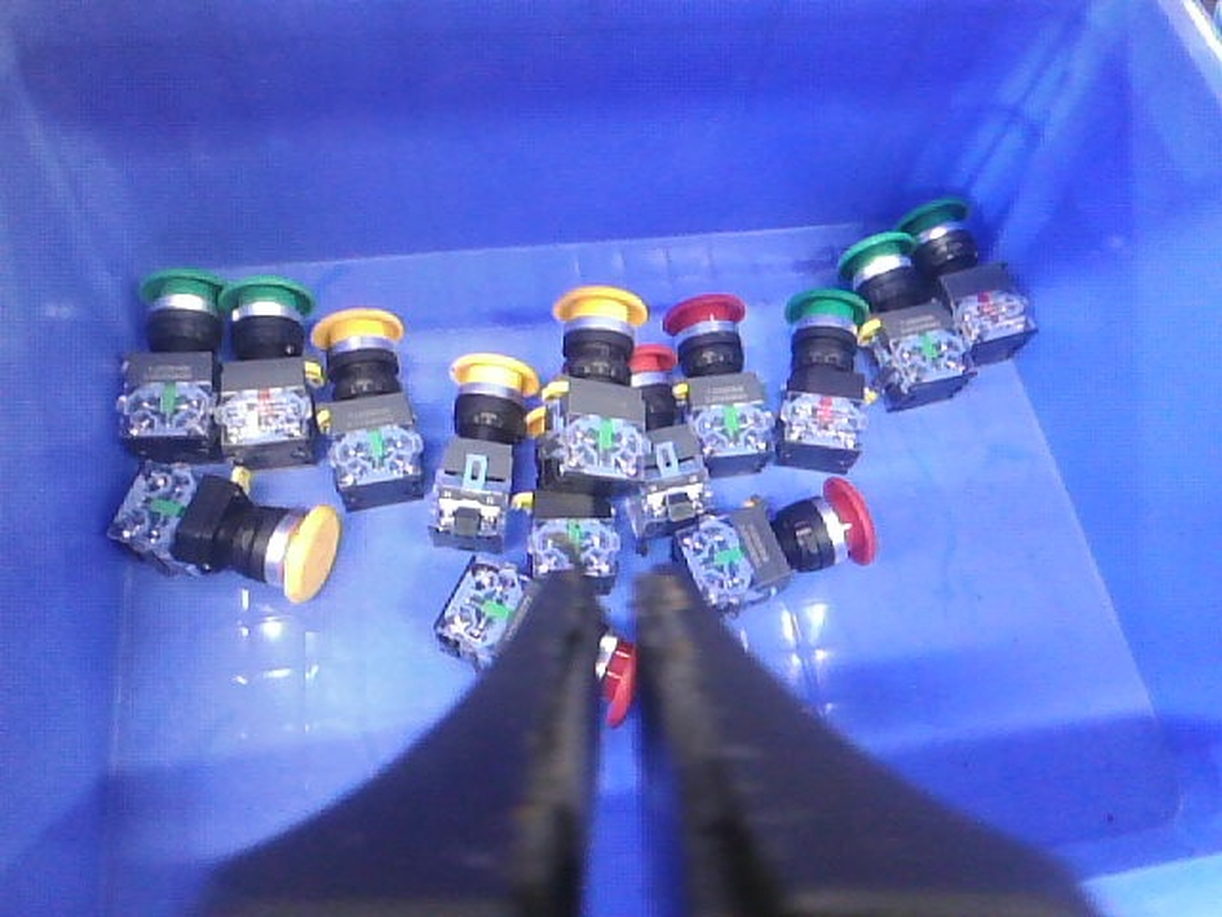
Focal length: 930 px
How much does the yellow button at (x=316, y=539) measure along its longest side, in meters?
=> Approx. 0.036 meters.
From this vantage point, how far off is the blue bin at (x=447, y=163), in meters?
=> Approx. 0.395 meters.
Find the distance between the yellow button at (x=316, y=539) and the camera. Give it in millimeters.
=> Approx. 352 millimeters.
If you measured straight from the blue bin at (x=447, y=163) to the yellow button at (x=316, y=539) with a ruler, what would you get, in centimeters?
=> Approx. 16.4 centimeters.
